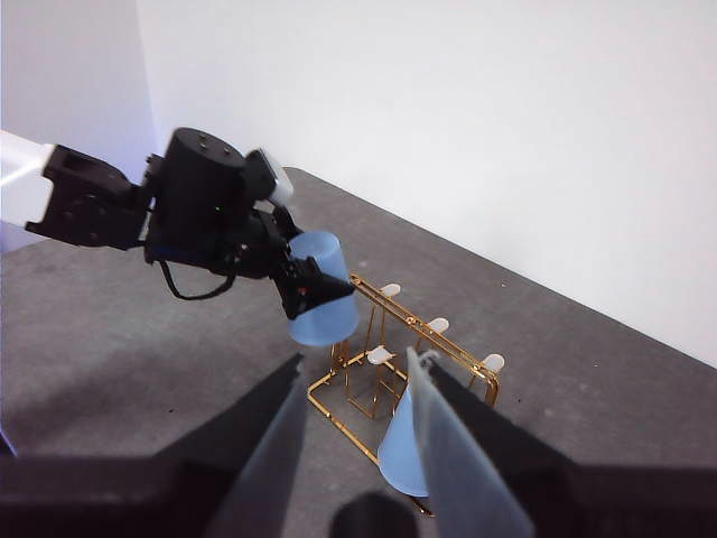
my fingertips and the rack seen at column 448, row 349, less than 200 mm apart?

No

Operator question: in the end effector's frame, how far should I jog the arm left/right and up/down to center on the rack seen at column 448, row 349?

Right by 0.090 m, down by 0.211 m

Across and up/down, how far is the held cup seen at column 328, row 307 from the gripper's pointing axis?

Left by 0.038 m, down by 0.148 m

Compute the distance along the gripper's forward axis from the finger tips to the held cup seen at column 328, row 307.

0.342 m

